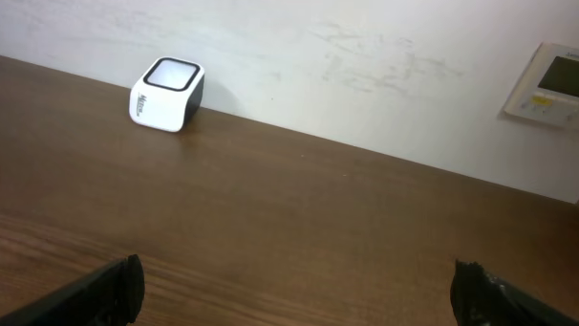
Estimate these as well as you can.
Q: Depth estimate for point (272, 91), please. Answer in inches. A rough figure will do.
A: 24 in.
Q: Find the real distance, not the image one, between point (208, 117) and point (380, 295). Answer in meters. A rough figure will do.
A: 0.44 m.
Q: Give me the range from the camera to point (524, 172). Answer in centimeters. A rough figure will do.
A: 63 cm.
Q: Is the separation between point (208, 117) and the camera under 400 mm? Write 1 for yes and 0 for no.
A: 0
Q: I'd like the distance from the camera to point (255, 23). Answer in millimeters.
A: 552 mm.
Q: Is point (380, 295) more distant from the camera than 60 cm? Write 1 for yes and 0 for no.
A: 0
